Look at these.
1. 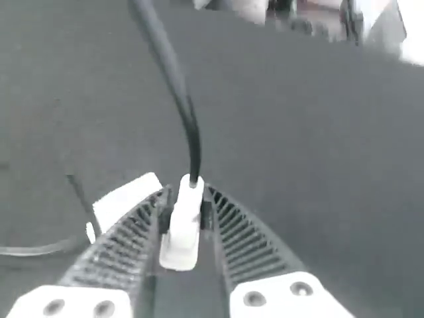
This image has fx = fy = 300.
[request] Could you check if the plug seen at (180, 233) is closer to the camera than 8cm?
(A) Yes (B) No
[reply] B
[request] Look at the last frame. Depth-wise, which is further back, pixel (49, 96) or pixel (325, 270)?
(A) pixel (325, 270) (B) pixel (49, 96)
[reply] B
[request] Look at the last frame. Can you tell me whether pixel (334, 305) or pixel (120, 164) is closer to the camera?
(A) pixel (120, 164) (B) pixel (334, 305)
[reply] B
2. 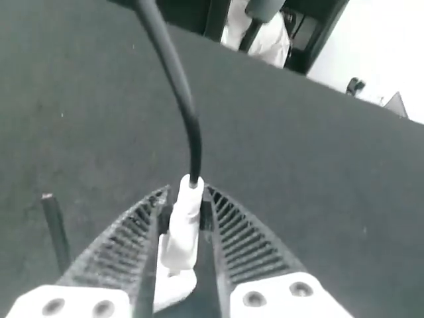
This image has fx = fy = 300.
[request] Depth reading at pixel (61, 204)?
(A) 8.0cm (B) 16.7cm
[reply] B
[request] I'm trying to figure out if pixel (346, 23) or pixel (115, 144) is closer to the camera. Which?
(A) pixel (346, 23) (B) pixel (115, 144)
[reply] B
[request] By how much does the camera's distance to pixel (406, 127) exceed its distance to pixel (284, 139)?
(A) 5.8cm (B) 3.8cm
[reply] A
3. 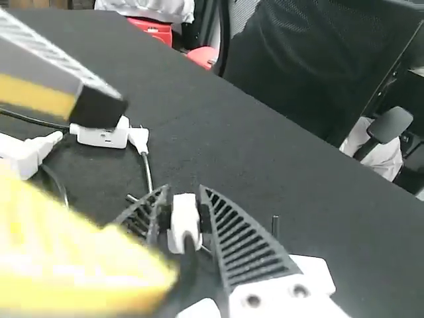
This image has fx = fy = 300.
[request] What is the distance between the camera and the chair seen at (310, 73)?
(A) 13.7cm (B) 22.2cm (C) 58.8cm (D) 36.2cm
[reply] C
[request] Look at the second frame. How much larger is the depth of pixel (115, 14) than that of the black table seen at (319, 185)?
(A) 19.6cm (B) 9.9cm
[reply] B
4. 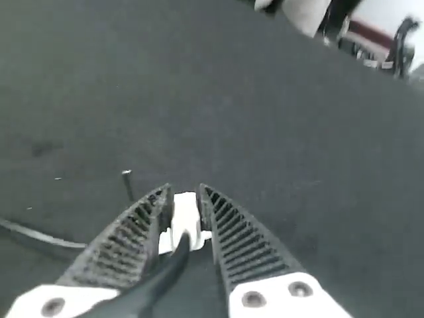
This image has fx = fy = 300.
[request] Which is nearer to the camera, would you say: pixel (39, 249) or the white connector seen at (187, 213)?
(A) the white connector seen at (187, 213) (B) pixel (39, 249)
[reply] A
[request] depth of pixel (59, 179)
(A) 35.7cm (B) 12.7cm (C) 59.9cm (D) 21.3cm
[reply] D
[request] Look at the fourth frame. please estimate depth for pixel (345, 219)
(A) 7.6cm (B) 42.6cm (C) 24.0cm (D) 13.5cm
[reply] C
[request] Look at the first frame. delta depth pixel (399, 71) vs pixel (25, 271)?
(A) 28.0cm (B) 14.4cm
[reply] B
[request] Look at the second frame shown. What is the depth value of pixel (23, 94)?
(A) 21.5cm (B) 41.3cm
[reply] A
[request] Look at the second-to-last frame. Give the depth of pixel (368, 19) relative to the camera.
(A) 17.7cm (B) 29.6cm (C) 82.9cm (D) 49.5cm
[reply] D
